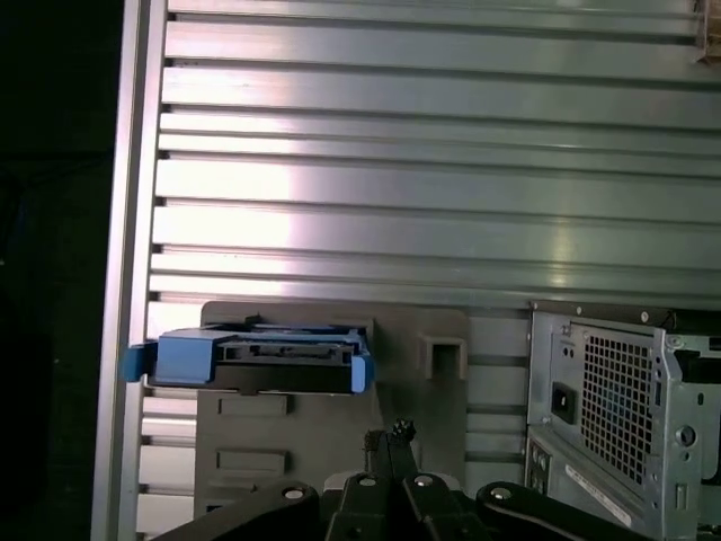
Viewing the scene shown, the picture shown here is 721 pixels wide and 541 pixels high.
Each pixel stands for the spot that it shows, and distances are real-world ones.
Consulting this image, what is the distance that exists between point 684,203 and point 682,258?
0.046 m

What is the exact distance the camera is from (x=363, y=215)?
1.217 ft

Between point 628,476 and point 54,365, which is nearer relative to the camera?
point 628,476

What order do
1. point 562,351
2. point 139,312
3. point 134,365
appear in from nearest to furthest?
point 134,365, point 562,351, point 139,312

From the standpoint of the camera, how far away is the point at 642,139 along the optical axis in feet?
1.216

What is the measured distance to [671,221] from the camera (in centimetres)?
37.0

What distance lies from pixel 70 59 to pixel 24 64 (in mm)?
127

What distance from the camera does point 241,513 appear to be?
10.1cm

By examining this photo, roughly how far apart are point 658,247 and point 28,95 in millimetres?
1515

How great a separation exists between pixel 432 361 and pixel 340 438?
4.10 inches

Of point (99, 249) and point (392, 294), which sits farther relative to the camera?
point (99, 249)

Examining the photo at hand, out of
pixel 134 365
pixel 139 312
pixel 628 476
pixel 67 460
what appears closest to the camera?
pixel 134 365

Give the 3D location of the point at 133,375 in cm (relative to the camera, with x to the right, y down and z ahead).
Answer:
(-10.5, 4.6, 20.5)

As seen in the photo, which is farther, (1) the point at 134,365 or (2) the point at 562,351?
(2) the point at 562,351

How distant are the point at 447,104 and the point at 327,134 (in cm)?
10.4

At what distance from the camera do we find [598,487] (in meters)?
0.249

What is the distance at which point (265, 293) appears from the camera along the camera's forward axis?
37.0 centimetres

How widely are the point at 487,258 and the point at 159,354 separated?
261 mm

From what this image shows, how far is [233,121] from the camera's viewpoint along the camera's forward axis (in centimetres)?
37.4

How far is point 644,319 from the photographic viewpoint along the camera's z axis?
0.214m

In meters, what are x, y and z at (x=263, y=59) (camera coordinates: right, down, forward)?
(-0.083, -0.183, 0.374)

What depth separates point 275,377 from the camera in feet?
0.702

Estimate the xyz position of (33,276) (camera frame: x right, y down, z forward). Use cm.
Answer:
(-88.6, 0.3, 119.3)
